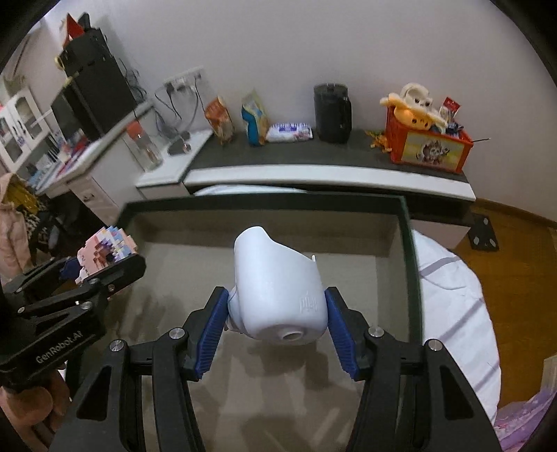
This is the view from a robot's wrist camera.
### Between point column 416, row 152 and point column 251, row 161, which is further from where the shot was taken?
point column 251, row 161

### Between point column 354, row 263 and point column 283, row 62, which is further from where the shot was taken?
point column 283, row 62

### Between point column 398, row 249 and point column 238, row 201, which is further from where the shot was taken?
point column 238, row 201

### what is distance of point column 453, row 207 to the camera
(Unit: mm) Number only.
610

